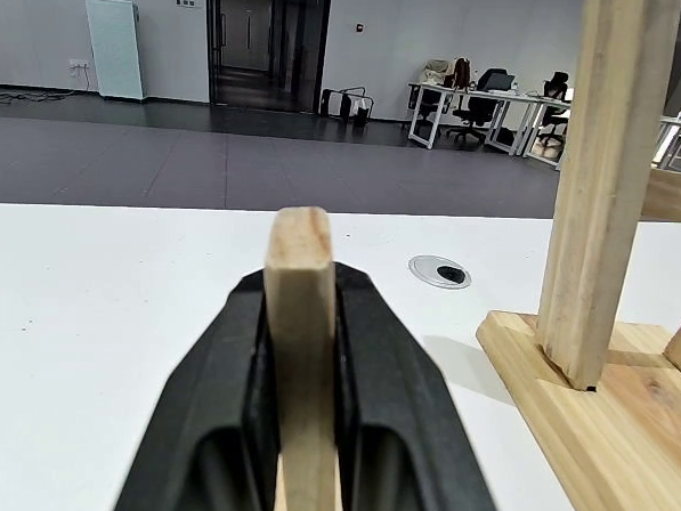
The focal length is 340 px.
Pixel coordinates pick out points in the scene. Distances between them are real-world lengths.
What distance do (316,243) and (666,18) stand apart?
17.6 cm

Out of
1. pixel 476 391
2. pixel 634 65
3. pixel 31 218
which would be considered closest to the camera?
pixel 634 65

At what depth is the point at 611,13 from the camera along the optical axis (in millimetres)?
149

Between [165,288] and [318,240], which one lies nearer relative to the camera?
[318,240]

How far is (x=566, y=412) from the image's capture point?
178 mm

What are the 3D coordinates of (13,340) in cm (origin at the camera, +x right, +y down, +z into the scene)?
(-19.0, 4.9, 19.2)

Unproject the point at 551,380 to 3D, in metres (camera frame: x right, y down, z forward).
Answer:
(0.118, 0.070, 0.196)

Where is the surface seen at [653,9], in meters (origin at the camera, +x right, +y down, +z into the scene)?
(0.124, -0.097, 0.140)

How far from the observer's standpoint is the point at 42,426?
154mm

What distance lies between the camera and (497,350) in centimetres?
23.1

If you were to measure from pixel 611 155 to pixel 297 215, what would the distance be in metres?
0.154

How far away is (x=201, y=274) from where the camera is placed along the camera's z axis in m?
0.273

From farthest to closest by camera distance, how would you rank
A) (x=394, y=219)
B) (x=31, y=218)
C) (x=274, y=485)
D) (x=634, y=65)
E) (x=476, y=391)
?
(x=394, y=219)
(x=31, y=218)
(x=476, y=391)
(x=634, y=65)
(x=274, y=485)

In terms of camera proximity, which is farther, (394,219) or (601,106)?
(394,219)

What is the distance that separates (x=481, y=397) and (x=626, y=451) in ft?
0.219

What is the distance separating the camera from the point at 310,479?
78mm

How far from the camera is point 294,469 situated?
7.7 cm

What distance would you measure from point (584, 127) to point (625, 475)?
6.22 inches

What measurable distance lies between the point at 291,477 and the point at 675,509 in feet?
0.563

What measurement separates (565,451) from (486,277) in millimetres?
186

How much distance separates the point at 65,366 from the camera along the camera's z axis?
183 mm

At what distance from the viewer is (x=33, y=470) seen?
0.137m

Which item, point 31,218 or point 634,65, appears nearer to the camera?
point 634,65
